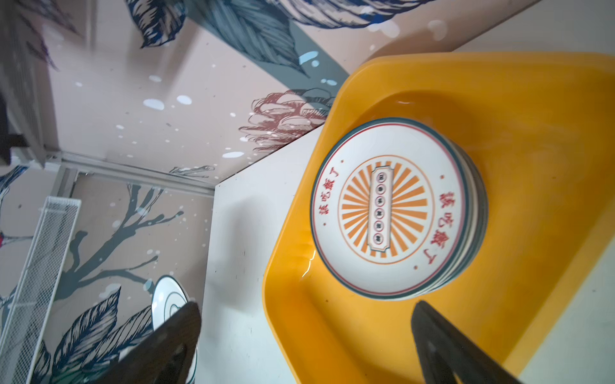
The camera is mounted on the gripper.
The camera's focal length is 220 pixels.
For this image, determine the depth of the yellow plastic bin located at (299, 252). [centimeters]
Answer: It's 34.3 centimeters away.
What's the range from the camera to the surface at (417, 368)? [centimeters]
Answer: That's 22.7 centimeters.
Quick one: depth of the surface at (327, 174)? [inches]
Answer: Depth: 11.7 inches.
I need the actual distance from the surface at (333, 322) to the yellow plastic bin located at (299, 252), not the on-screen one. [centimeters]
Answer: Estimated: 10.3 centimeters.
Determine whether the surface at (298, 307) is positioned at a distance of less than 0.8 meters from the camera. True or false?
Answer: True
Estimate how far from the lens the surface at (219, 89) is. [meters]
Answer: Looks like 0.359 meters.
